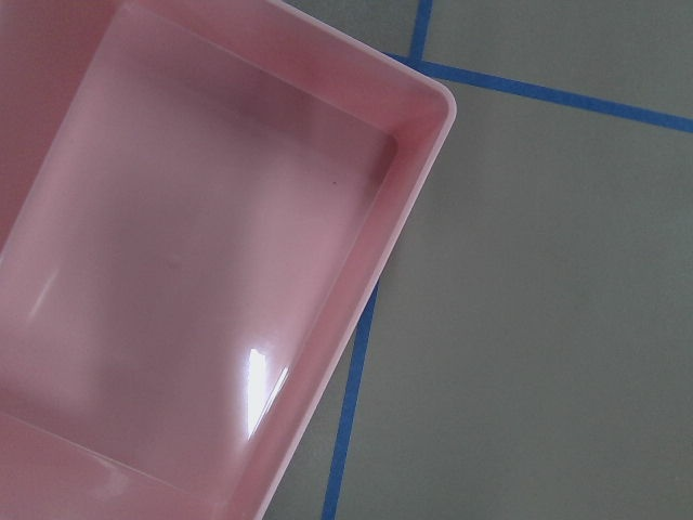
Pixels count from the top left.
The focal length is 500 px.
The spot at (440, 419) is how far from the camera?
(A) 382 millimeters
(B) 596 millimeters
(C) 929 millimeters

A

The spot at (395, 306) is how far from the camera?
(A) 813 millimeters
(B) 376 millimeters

B

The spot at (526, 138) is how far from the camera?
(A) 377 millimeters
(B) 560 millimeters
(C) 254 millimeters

A

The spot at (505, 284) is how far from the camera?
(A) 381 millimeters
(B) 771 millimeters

A

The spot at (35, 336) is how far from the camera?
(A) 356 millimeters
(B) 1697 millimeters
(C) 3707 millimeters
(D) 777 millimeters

A

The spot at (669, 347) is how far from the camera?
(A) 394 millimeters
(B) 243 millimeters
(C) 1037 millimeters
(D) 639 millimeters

A

